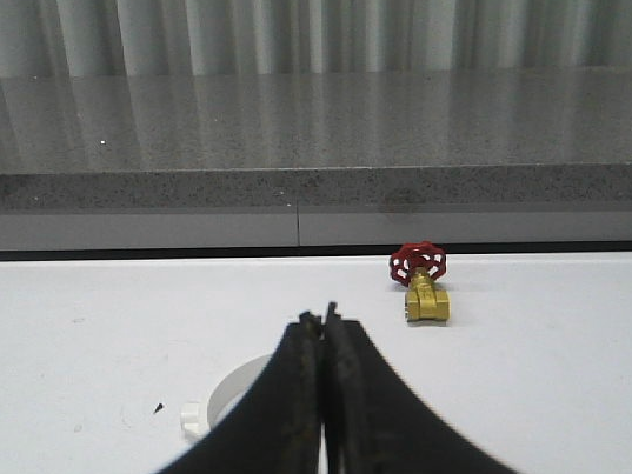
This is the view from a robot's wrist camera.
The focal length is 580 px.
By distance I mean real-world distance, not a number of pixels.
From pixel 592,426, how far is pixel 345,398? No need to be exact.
around 343mm
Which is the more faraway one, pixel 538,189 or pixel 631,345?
pixel 538,189
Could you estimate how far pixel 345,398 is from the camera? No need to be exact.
around 89mm
